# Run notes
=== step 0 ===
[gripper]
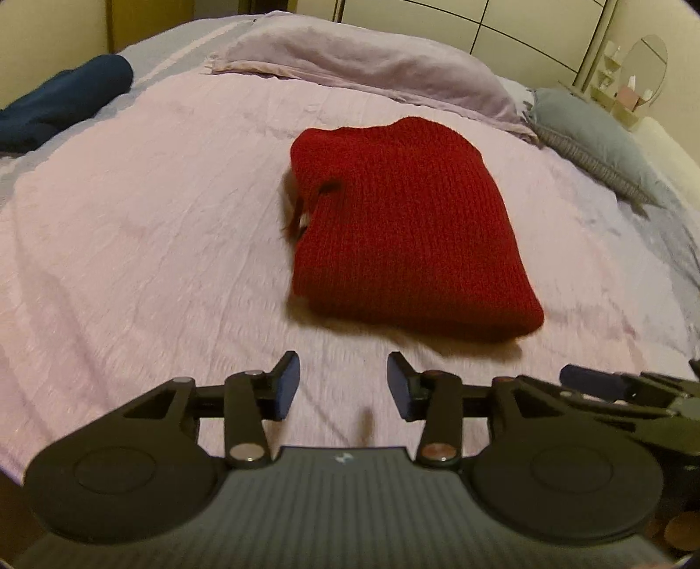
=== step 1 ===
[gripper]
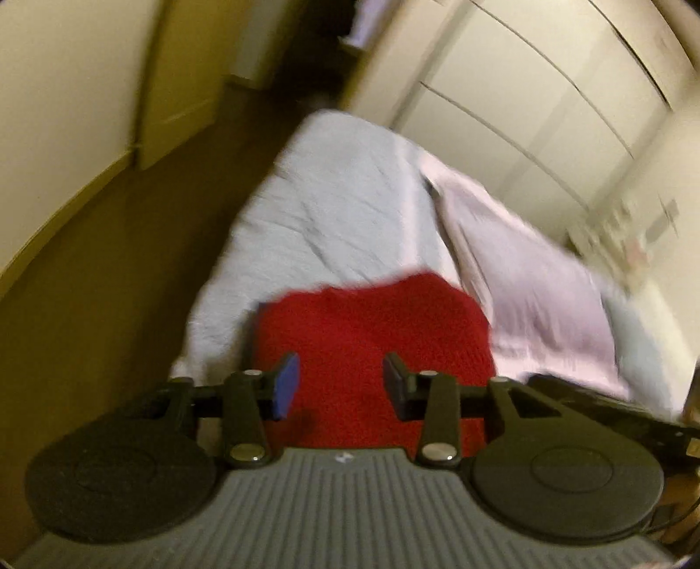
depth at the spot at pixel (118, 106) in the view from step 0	42.0 centimetres
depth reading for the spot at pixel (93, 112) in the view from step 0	38.1 centimetres
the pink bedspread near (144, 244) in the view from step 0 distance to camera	26.0 centimetres
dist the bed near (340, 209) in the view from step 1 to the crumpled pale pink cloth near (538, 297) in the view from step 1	43.3 centimetres
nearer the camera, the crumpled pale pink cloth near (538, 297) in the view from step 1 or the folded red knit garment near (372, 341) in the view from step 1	the folded red knit garment
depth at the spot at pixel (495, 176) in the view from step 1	204.8 centimetres
